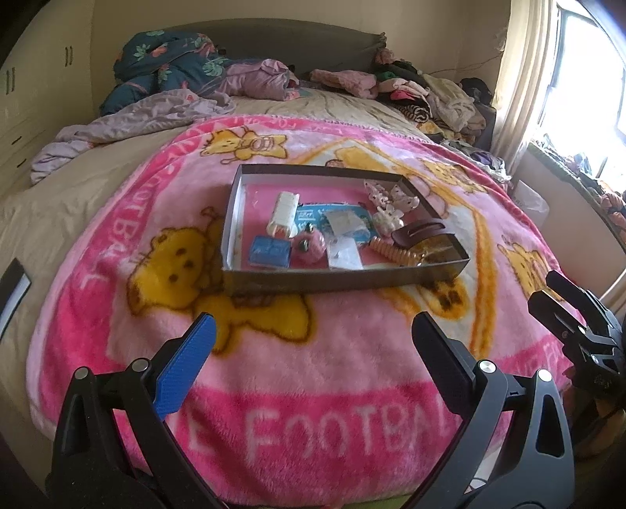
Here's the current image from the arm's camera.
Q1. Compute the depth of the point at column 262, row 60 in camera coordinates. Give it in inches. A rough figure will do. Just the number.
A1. 38

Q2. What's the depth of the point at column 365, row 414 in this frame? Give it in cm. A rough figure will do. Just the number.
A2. 18

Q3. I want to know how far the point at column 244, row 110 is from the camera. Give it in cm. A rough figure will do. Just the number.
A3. 86

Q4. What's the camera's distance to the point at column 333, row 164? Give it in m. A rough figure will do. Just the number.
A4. 0.49

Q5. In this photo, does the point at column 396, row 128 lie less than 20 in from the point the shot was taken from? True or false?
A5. False.

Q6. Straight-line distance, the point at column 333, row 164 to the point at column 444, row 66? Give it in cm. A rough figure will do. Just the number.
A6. 234

